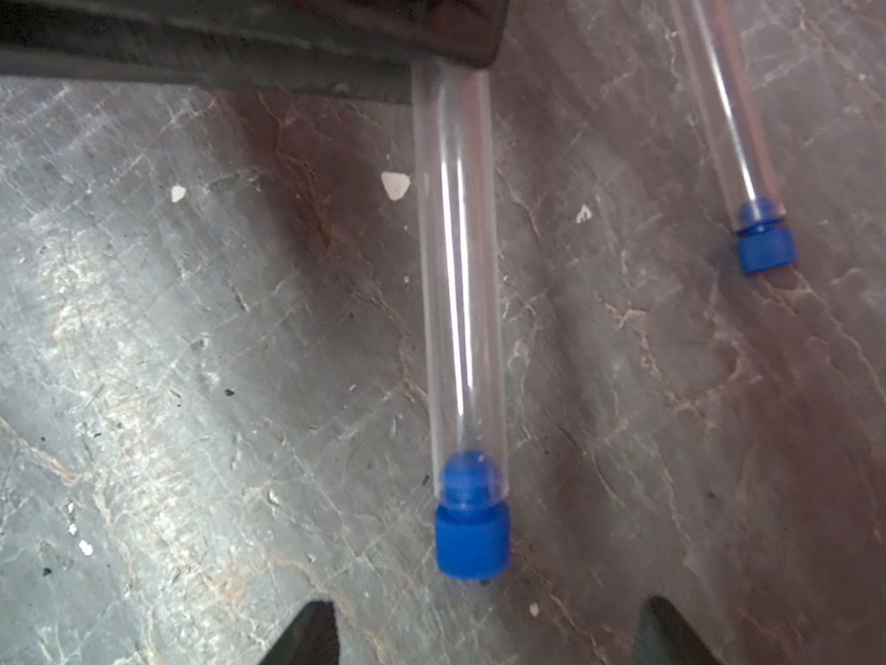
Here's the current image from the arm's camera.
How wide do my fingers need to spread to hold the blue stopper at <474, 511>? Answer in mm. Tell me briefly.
Looks like 15 mm.
